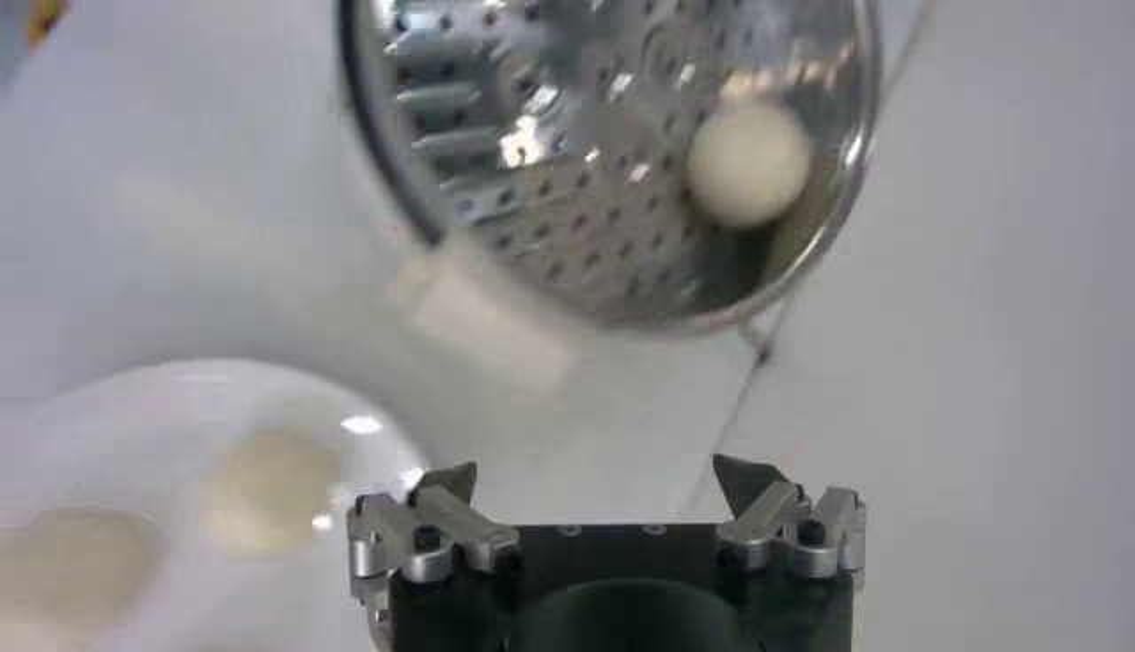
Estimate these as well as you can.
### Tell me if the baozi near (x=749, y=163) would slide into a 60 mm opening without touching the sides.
No

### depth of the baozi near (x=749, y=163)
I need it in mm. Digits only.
356

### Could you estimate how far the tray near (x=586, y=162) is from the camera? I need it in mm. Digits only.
338

